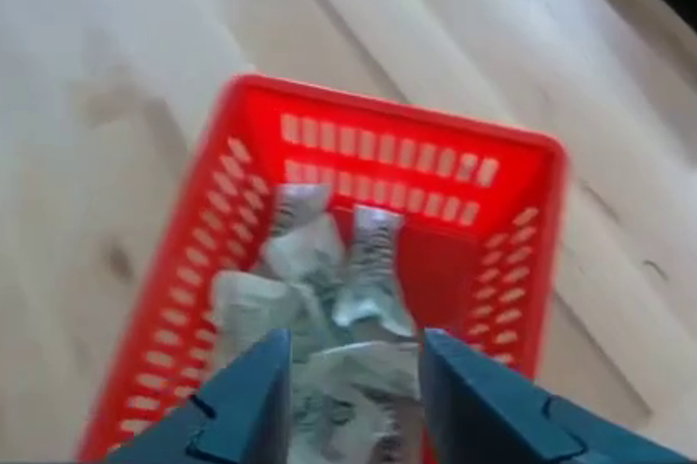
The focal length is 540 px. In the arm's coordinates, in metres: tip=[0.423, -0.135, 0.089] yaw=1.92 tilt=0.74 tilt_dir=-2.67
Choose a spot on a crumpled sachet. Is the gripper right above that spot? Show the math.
Crumpled sachet: at (349, 426)
Going straight down, the gripper lands at: (371, 400)
Error right in the picture ≈ -0.007 m
Error up in the picture ≈ -0.008 m
Picture right, in the arm's axes = (cos(yaw), sin(yaw)) = (cos(1.92), sin(1.92)) = (-0.342, 0.940)
Picture up, in the arm's axes = (-sin(yaw), cos(yaw)) = (-0.940, -0.342)
Move = error right × picture right + error up × picture up = -0.007 × (-0.342, 0.940) + (-0.008) × (-0.940, -0.342) = (0.010, -0.004) m
New position = tip + move = (0.423, -0.135) + (0.010, -0.004) = (0.433, -0.139) m
Distance to move = √(0.010² + (-0.004)²) = 0.011 m
Lined up (within 0.02 m)? 0.011 < 0.02, so yes
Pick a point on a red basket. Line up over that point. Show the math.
Red basket: at (514, 243)
Going straight down, the gripper lands at: (371, 400)
Error right in the picture ≈ 0.050 m
Error up in the picture ≈ 0.051 m
Picture right, in the arm's axes = (cos(yaw), sin(yaw)) = (cos(1.92), sin(1.92)) = (-0.342, 0.940)
Picture up, in the arm's axes = (-sin(yaw), cos(yaw)) = (-0.940, -0.342)
Move = error right × picture right + error up × picture up = 0.050 × (-0.342, 0.940) + 0.051 × (-0.940, -0.342) = (-0.065, 0.030) m
New position = tip + move = (0.423, -0.135) + (-0.065, 0.030) = (0.358, -0.105) m
Distance to move = √((-0.065)² + 0.030²) = 0.072 m
Lined up to begin with (within 0.02 m)? 0.072 ≥ 0.02, so no
